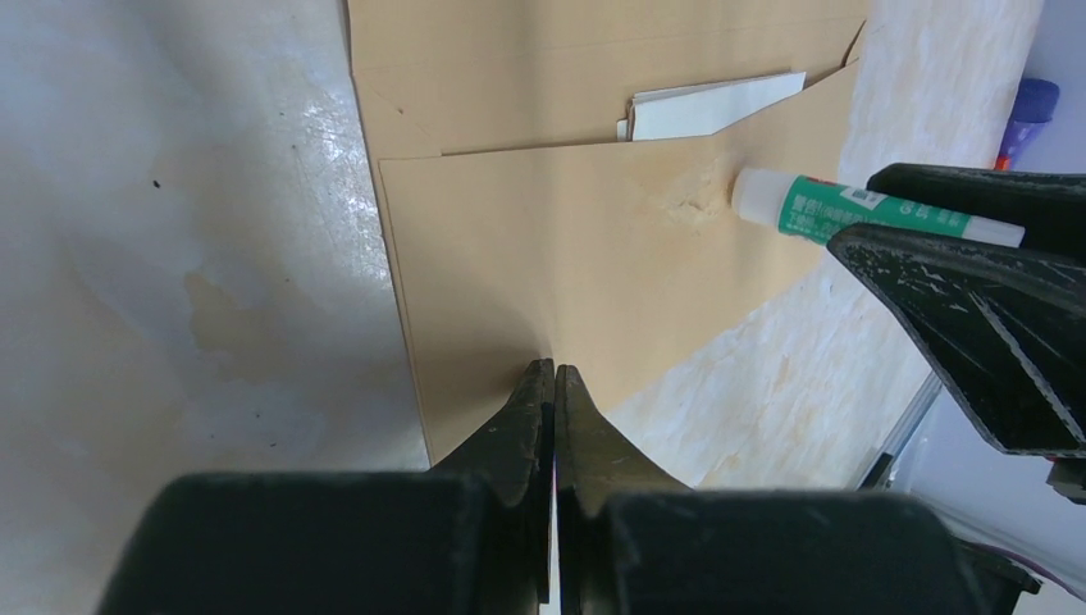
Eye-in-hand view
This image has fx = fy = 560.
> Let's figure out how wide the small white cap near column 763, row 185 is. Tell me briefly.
0.017 metres, roughly.
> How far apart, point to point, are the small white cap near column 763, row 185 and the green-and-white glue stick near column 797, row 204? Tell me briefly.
Straight line: 0.014 metres.
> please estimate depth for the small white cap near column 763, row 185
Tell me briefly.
Somewhere near 0.180 metres.
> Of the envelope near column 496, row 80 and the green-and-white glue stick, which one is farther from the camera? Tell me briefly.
The green-and-white glue stick, I'd say.
